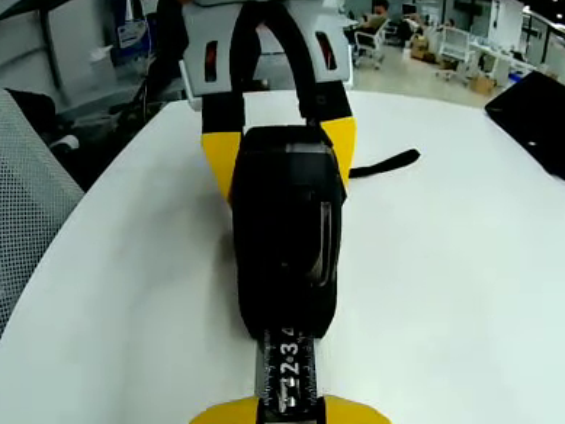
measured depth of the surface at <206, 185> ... 11 inches
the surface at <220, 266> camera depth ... 7 inches
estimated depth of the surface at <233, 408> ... 3 inches
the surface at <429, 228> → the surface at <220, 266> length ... 6 inches
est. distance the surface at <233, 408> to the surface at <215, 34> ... 7 inches
